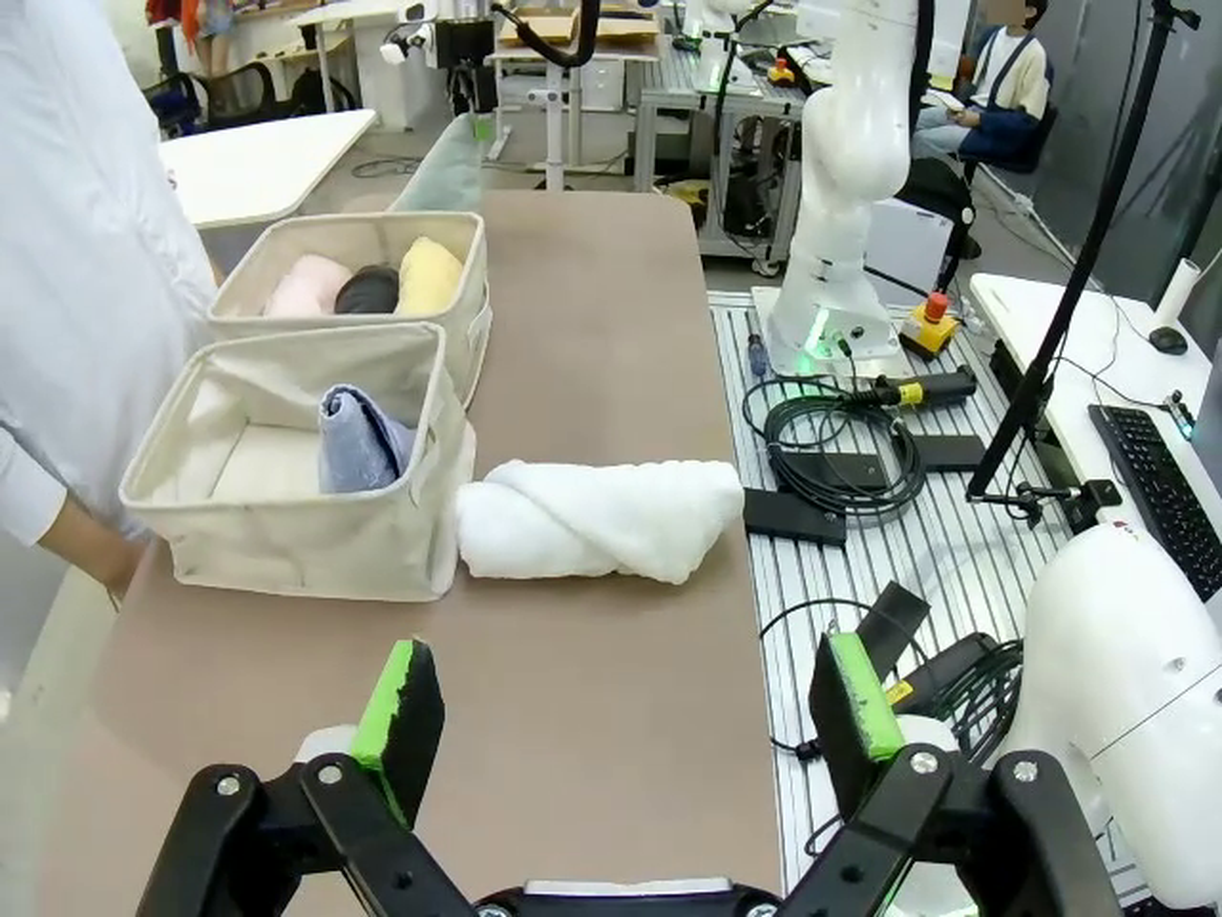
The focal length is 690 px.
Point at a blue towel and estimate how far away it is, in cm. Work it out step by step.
Position in the image: (367, 444)
Edge pixels: (367, 396), (367, 490)
Apparent size = 490 - 396 = 94 px
Physical size ~ 6.9 cm
Distance from the camera = focal length * physical size / apparent size = 690 * 6.9 / 94 = 50.6 cm
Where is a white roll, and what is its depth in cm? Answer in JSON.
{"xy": [1180, 287], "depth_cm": 101.9}
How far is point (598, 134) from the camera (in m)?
3.675
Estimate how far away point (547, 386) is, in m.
0.767
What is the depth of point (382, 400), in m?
0.682
